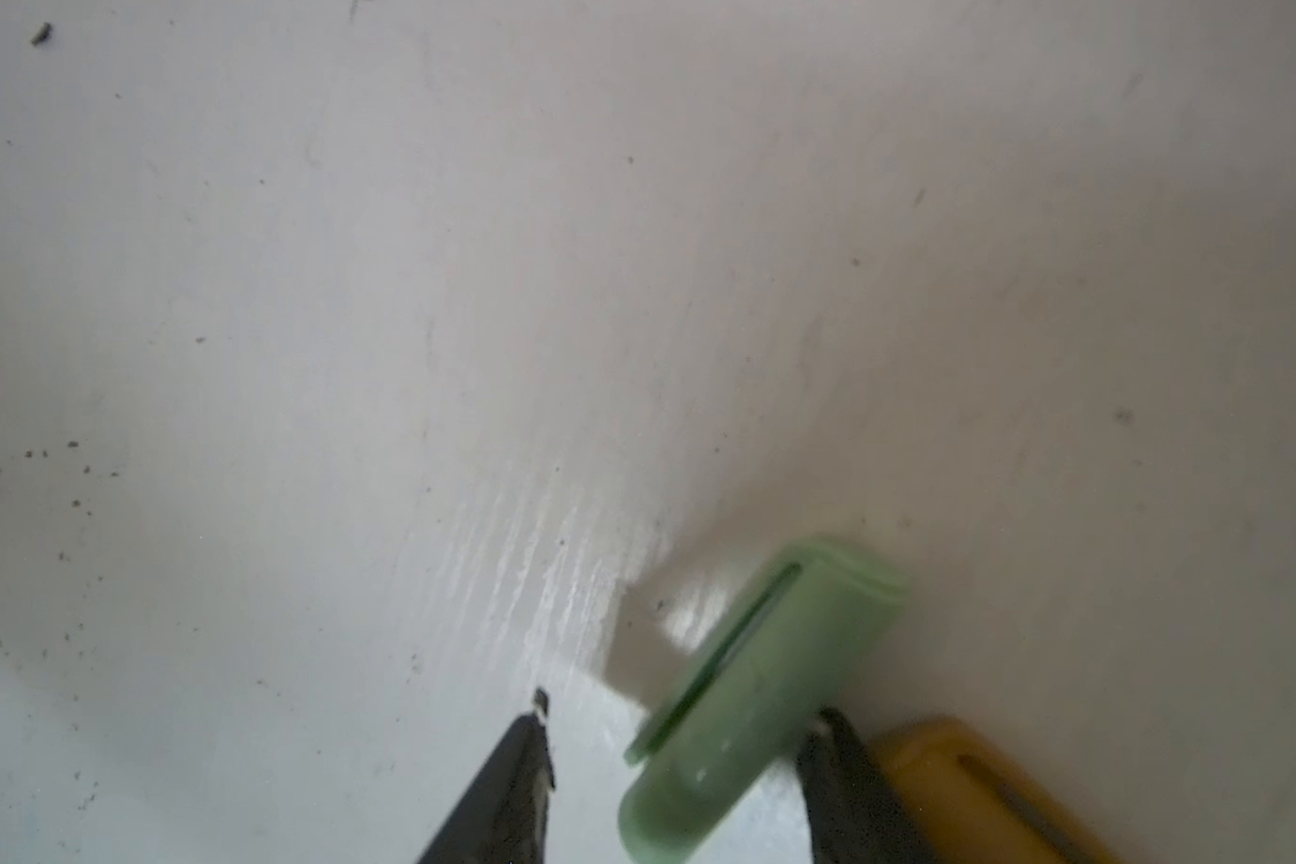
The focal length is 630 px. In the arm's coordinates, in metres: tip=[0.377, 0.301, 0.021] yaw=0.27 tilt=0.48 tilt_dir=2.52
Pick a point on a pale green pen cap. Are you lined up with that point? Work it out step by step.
Pale green pen cap: pixel (810, 612)
Going straight down, the gripper lands at: (678, 736)
Gap right in the picture: about 0.019 m
Gap up in the picture: about 0.022 m
Picture right, in the arm's axes = (cos(yaw), sin(yaw)) = (cos(0.27), sin(0.27)) = (0.964, 0.267)
Picture up, in the arm's axes = (-sin(yaw), cos(yaw)) = (-0.267, 0.964)
Move = gap right * picture right + gap up * picture up = 0.019 * (0.964, 0.267) + 0.022 * (-0.267, 0.964) = (0.012, 0.026) m
Goal = tip + move = (0.377, 0.301) + (0.012, 0.026) = (0.389, 0.327) m
Distance to move = sqrt(0.012^2 + 0.026^2) = 0.029 m
Lined up (within 0.02 m)? 0.029 >= 0.02, so no
